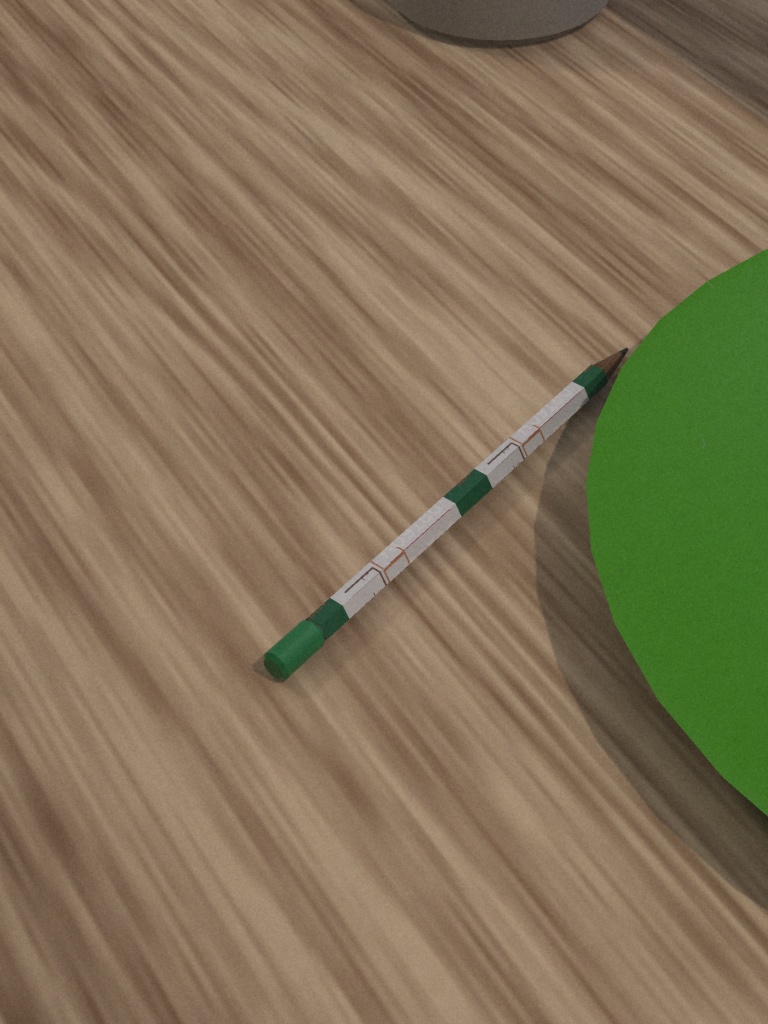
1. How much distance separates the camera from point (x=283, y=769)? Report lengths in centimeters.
33.8
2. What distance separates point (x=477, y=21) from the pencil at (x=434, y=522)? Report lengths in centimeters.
22.3
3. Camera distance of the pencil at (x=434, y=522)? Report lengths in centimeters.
37.7
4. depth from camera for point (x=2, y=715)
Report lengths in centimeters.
34.8
